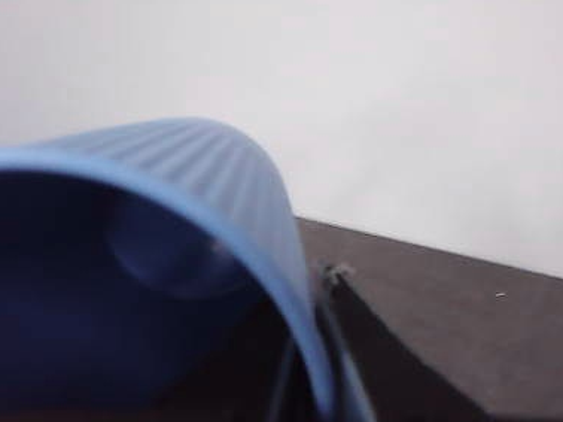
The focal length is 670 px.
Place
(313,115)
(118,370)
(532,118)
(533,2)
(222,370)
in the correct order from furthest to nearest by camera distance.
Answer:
(313,115), (532,118), (533,2), (118,370), (222,370)

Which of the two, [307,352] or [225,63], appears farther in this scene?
[225,63]

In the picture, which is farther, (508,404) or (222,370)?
(508,404)

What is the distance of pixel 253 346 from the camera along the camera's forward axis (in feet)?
0.326

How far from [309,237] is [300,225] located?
4.1 cm

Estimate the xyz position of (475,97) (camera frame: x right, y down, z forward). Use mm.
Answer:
(219, -127, 738)

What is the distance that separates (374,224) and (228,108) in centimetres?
26.1

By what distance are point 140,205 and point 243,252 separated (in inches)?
4.17

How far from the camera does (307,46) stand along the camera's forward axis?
2.678ft

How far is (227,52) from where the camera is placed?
0.884m

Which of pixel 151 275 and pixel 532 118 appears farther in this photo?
pixel 532 118

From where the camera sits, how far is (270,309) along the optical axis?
11.1 centimetres

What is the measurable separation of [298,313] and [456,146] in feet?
2.392

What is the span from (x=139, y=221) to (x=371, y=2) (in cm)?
60.9

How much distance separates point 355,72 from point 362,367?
0.737m

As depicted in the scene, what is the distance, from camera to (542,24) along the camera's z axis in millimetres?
654

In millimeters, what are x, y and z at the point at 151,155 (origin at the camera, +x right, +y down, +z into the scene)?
(-21, -9, 109)

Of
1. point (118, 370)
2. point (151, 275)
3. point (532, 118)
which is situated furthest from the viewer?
point (532, 118)

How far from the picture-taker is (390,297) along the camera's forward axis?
838mm

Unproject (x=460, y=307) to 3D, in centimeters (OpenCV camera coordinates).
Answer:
(21.4, 11.5, 80.2)

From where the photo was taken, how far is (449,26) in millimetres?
707

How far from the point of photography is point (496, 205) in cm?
80.3

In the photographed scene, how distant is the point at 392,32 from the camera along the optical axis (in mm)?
745
